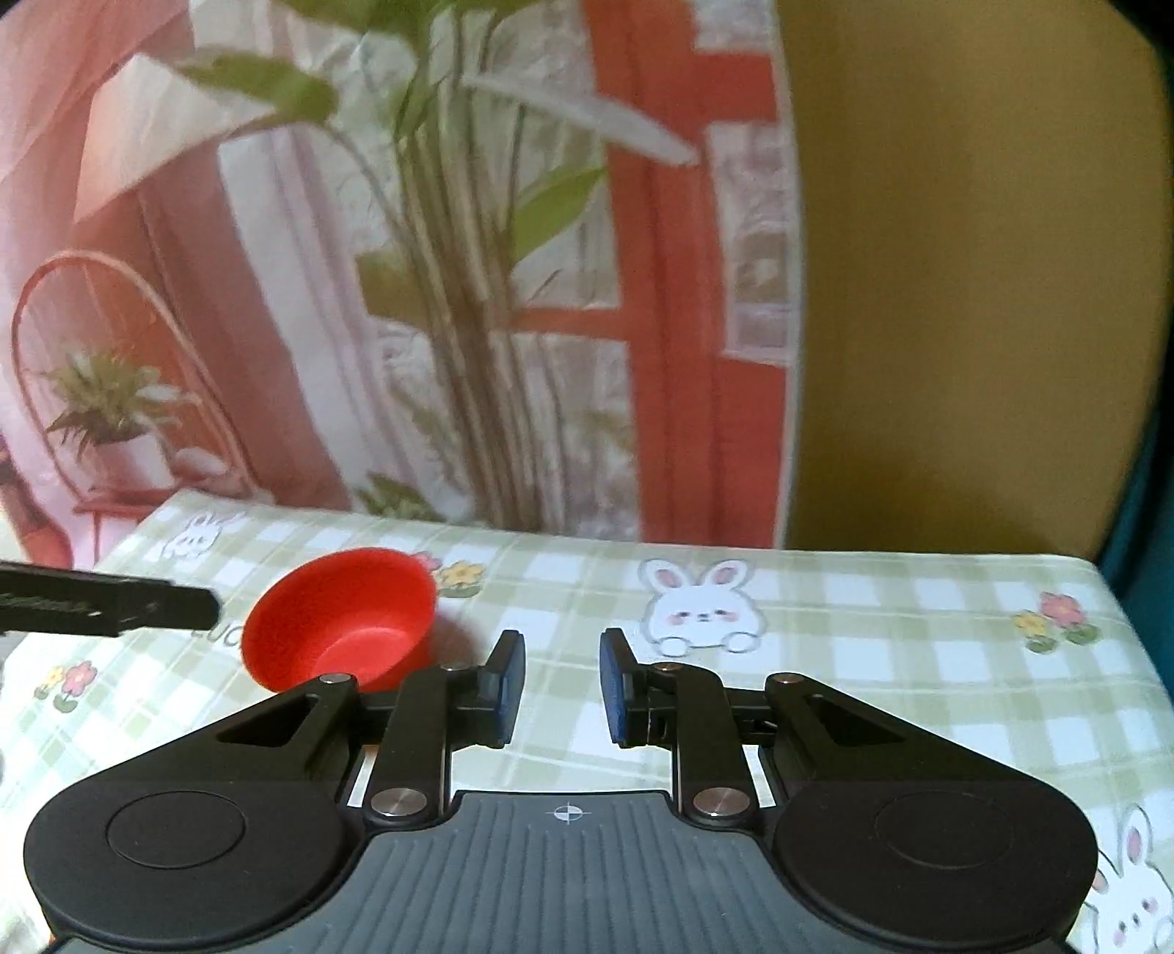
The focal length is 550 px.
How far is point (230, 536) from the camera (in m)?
0.454
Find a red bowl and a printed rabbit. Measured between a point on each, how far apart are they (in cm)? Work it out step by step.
Red bowl: at (352, 610), depth ≈ 32.5 cm
Printed rabbit: at (690, 614), depth ≈ 32.2 cm
Difference across the image ≈ 20.9 cm
Depth difference = 32.5 − 32.2 = 0.3 cm
Distance = √(difference across the image² + depth difference²) = √(20.9² + 0.3²) = 20.9 cm
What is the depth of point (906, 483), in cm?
37.4
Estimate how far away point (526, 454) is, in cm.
42.2
